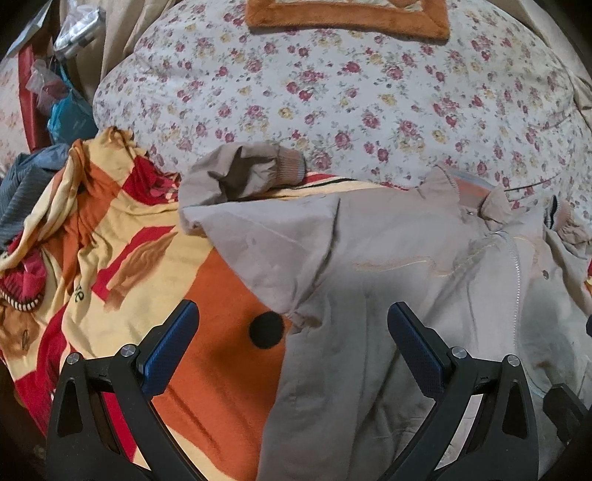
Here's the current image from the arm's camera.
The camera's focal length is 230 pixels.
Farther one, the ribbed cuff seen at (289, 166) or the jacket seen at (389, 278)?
ribbed cuff

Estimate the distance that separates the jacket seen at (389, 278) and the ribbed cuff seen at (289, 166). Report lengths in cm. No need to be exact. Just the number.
22

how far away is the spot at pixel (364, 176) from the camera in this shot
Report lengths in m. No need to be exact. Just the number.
0.34

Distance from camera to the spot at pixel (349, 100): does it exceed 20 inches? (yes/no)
no

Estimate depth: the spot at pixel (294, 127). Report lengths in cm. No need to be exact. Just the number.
34

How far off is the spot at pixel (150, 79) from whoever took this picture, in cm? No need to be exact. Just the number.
37

